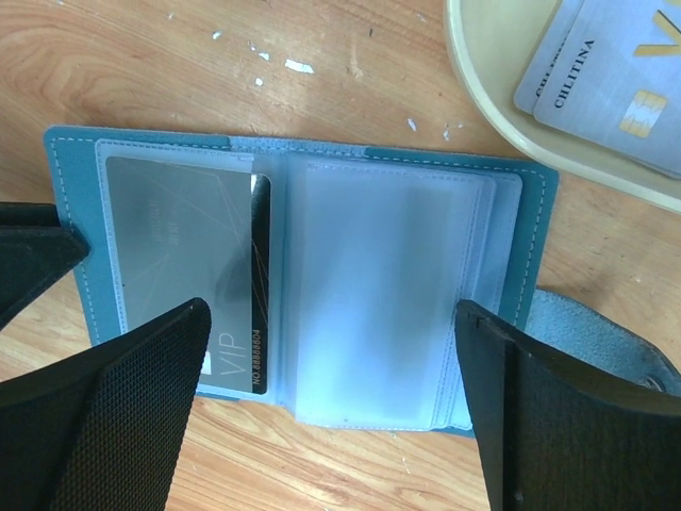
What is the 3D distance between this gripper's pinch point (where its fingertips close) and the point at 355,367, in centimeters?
2.4

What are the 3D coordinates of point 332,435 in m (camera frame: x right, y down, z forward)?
(-0.003, 0.074, 0.188)

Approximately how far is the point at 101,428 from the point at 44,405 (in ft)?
0.061

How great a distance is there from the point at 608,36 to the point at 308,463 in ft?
0.609

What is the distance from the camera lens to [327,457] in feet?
0.632

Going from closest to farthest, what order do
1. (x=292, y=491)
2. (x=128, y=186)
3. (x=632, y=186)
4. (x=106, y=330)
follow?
(x=632, y=186) < (x=128, y=186) < (x=106, y=330) < (x=292, y=491)

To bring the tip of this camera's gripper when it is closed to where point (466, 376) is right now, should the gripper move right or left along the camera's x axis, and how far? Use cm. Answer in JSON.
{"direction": "right", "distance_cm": 4.0}

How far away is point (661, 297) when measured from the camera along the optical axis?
0.146 metres

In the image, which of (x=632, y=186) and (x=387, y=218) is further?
(x=387, y=218)

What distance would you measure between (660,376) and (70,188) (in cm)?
19.9

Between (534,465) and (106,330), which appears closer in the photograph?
(534,465)

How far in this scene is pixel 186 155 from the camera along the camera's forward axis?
143 millimetres

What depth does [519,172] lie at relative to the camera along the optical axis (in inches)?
5.28

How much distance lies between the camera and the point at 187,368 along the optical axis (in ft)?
0.427

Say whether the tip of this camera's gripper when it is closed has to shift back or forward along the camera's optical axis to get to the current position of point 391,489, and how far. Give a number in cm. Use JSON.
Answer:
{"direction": "forward", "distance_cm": 4.5}

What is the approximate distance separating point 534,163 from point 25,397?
0.434 ft

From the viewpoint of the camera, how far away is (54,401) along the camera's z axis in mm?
73

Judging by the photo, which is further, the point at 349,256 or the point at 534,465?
the point at 349,256

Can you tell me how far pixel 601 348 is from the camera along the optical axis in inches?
5.73

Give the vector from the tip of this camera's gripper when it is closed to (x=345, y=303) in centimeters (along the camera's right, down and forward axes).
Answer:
(0.4, -0.3, 0.3)

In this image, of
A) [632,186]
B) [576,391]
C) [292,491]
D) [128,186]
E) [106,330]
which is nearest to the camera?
[576,391]

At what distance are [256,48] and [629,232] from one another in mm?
128

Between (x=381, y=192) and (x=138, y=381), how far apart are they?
8.3 cm

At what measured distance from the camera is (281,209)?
147 mm

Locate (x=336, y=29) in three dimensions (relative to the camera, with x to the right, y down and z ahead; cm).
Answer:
(-0.1, -6.6, 13.2)

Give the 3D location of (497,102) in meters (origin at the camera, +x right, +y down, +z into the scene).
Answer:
(0.046, -0.045, 0.132)

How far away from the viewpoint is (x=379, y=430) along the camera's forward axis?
7.22 inches
